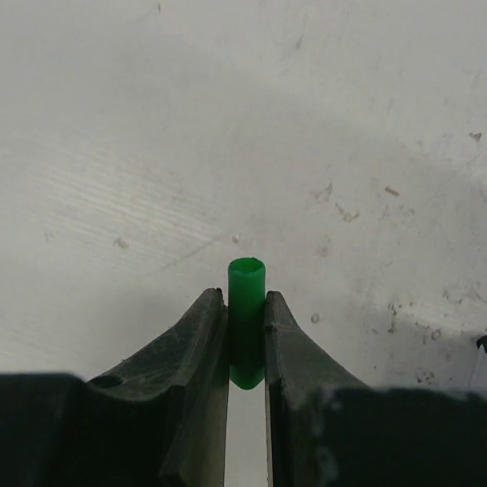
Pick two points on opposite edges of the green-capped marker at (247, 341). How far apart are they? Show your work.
Physical size ≈ 4.0 cm
Opposite edges: (247, 258), (247, 389)
Size in the image = 389 − 258 = 131 px
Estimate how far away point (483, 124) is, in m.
0.352
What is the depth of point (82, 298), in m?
0.260
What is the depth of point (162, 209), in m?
0.277
